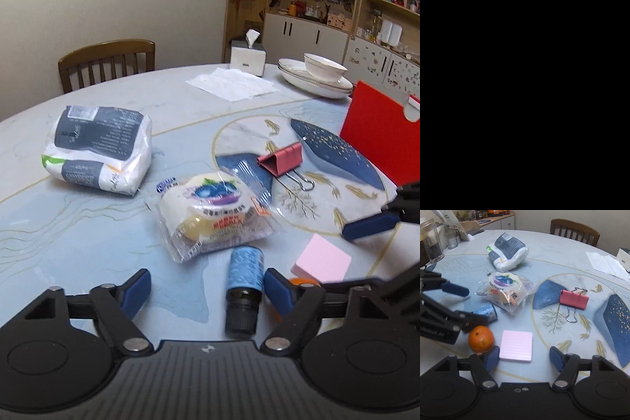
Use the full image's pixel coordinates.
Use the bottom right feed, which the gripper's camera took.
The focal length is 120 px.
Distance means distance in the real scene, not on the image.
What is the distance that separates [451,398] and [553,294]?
0.759ft

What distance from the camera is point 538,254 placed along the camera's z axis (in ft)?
1.13

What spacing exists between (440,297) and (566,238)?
1.812 feet

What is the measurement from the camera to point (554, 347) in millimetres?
131

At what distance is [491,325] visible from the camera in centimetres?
19.0

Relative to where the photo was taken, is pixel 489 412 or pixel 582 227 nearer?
pixel 489 412

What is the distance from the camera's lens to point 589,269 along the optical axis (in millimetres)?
311

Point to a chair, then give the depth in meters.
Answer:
[574, 230], 0.872 meters

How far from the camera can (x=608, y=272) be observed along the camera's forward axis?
0.31 m

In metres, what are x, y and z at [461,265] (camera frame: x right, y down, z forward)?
(-0.185, -0.146, 0.306)

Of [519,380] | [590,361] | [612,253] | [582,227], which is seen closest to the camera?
[590,361]

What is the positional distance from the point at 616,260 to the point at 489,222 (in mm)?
766

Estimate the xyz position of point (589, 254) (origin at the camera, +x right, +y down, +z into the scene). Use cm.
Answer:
(24.6, -23.4, 38.0)

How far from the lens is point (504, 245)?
27.6 centimetres

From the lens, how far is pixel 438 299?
0.22m

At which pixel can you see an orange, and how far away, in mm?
(481, 339), 145 mm

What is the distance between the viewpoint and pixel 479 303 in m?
0.22

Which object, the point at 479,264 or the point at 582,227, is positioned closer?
the point at 479,264

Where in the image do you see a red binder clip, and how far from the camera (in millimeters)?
(574, 299), 206 millimeters

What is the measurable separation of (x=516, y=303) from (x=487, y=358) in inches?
3.98
